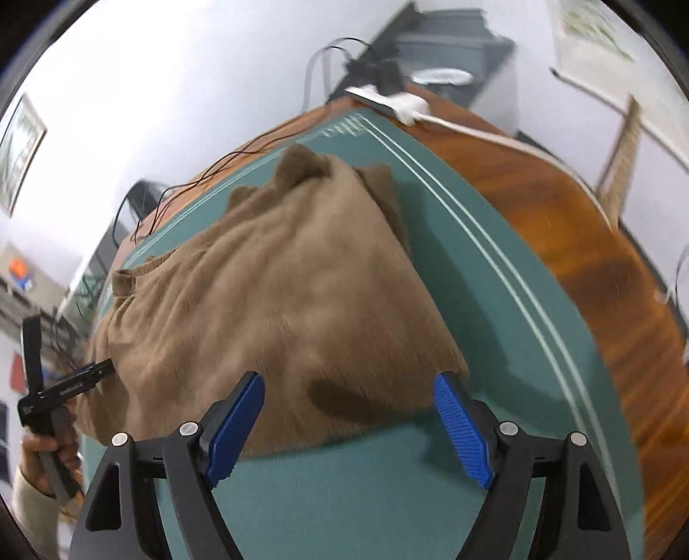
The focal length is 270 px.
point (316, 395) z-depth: 6 in
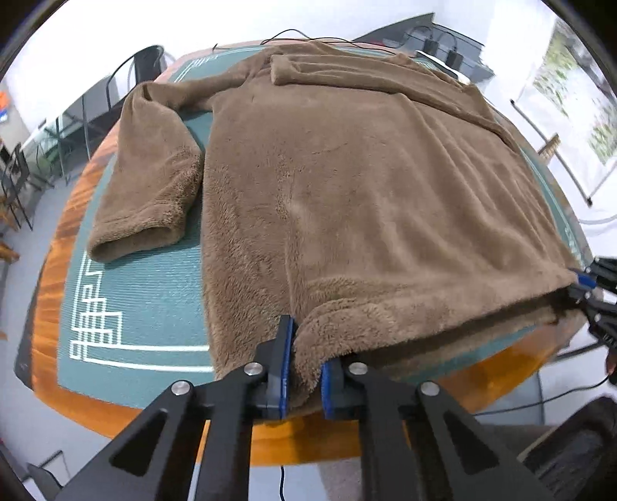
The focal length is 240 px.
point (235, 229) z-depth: 7 in
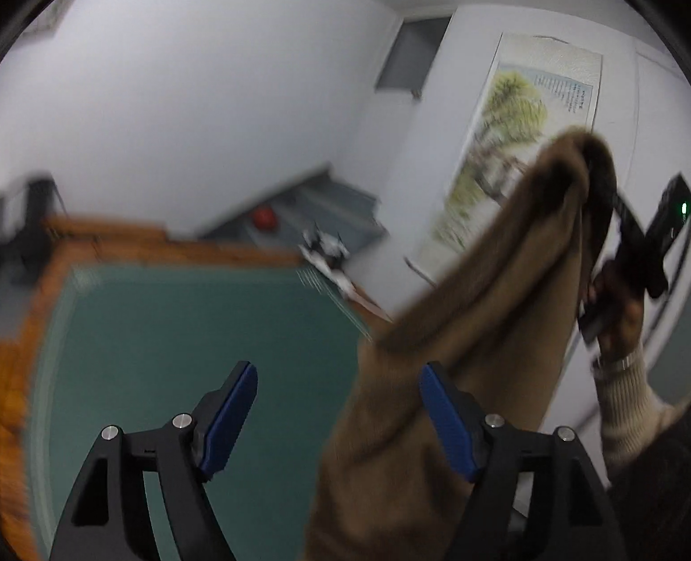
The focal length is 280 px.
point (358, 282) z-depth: 79 in
